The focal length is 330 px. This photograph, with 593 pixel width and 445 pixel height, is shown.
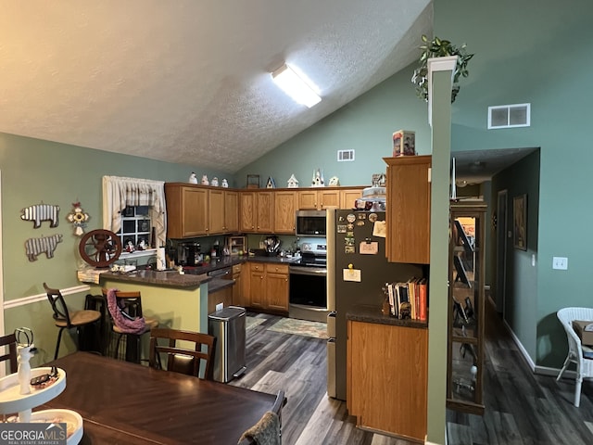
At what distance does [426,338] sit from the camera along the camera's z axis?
2402 mm

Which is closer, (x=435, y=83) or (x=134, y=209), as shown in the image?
(x=435, y=83)

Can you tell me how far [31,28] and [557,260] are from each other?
495cm

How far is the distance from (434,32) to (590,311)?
11.1 ft

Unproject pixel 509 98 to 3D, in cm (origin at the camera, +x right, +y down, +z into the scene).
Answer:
(230, -134, 358)

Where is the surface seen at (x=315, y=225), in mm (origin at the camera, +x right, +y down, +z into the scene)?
(324, 55, 5648)

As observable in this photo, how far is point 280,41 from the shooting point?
10.9 ft

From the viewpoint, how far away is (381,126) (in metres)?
5.62

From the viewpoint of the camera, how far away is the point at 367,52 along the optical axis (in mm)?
4293

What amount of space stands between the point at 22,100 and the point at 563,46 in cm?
515

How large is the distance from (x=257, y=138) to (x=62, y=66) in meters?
3.20

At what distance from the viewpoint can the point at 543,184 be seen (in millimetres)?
3508

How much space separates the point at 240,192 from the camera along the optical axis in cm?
621

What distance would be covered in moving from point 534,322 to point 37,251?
204 inches

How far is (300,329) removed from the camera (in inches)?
192

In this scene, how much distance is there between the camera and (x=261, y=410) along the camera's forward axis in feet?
4.98

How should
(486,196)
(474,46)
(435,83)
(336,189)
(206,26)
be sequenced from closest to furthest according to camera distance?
(435,83), (206,26), (474,46), (336,189), (486,196)

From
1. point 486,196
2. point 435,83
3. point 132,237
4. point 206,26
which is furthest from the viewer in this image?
point 486,196

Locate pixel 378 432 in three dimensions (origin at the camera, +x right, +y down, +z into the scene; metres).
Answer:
(0.63, 1.62, 2.55)

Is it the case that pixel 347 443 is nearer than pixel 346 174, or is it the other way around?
pixel 347 443

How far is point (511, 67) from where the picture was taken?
141 inches

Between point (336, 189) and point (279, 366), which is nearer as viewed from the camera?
point (279, 366)

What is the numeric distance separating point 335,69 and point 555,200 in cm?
294
